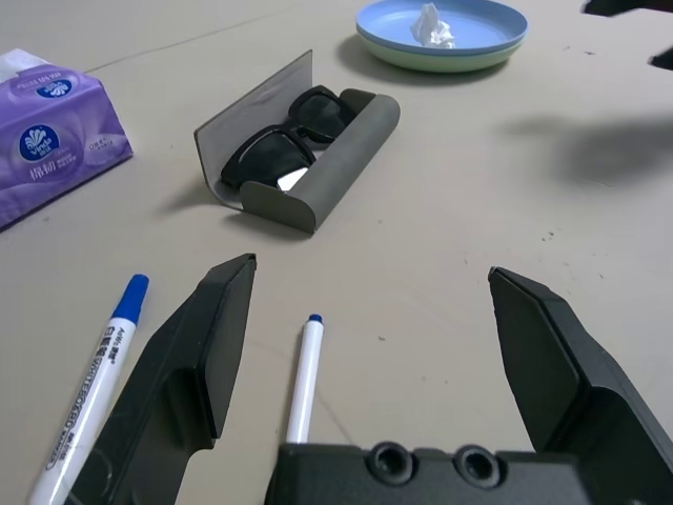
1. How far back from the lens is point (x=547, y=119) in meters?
0.366 meters.
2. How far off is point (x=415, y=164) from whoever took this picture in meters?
0.325 meters.
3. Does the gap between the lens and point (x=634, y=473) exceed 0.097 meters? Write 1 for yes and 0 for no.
0
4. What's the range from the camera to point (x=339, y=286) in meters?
0.242 meters.
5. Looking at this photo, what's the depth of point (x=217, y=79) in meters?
0.442 meters.
